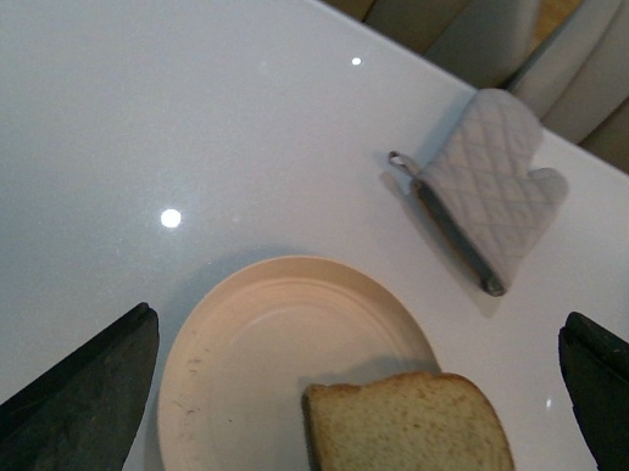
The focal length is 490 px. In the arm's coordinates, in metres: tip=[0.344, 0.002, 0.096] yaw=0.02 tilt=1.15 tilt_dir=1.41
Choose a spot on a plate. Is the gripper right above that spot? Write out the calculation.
Plate: at (294, 321)
Where the gripper would land: (167, 462)
Error right in the picture ≈ 0.086 m
Error up in the picture ≈ 0.111 m
Picture right, in the arm's axes = (cos(yaw), sin(yaw)) = (cos(0.02), sin(0.02)) = (1.000, 0.020)
Picture up, in the arm's axes = (-sin(yaw), cos(yaw)) = (-0.020, 1.000)
Move = error right × picture right + error up × picture up = 0.086 × (1.000, 0.020) + 0.111 × (-0.020, 1.000) = (0.084, 0.113) m
New position = tip + move = (0.344, 0.002) + (0.084, 0.113) = (0.428, 0.115) m
Distance to move = √(0.084² + 0.113²) = 0.141 m
Lined up (within 0.02 m)? 0.141 ≥ 0.02, so no
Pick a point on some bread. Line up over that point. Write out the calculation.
Bread: at (416, 439)
Where the gripper would land: (167, 462)
Error right in the picture ≈ 0.162 m
Error up in the picture ≈ 0.022 m
Picture right, in the arm's axes = (cos(yaw), sin(yaw)) = (cos(0.02), sin(0.02)) = (1.000, 0.020)
Picture up, in the arm's axes = (-sin(yaw), cos(yaw)) = (-0.020, 1.000)
Move = error right × picture right + error up × picture up = 0.162 × (1.000, 0.020) + 0.022 × (-0.020, 1.000) = (0.162, 0.025) m
New position = tip + move = (0.344, 0.002) + (0.162, 0.025) = (0.506, 0.027) m
Distance to move = √(0.162² + 0.025²) = 0.164 m
Lined up before the move (within 0.02 m)? 0.164 ≥ 0.02, so no
